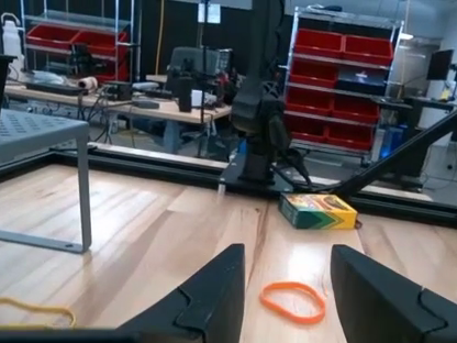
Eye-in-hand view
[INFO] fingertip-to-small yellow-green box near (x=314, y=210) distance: 403 mm
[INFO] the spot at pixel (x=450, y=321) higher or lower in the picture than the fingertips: lower
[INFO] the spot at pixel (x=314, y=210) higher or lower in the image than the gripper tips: higher
